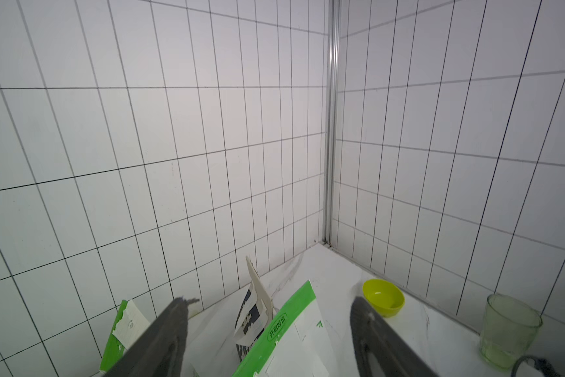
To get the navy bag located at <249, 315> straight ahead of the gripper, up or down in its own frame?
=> For pointing at the navy bag located at <249, 315>, the required vertical shift in gripper coordinates is down.
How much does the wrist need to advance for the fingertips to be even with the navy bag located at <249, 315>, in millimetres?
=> 239mm ahead.
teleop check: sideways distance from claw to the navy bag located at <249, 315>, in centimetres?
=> Roughly 2.9cm to the left for the navy bag located at <249, 315>.
